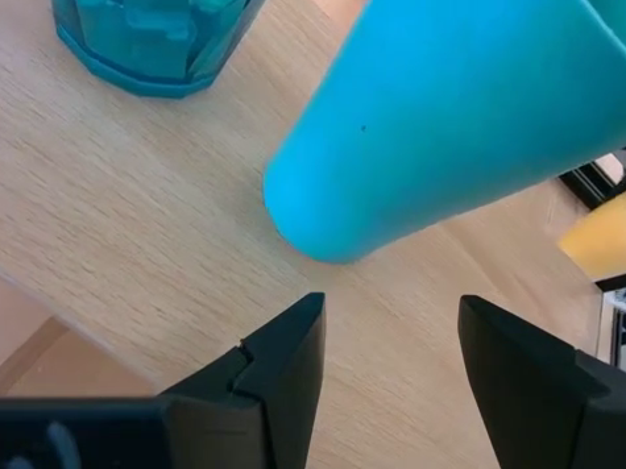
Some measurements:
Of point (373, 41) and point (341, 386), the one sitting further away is point (341, 386).
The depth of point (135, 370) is 5.5 inches.
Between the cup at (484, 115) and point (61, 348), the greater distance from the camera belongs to point (61, 348).
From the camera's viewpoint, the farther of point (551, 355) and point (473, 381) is point (473, 381).
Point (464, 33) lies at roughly 3.2 inches from the camera.
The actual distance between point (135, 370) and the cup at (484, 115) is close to 4.9 inches.
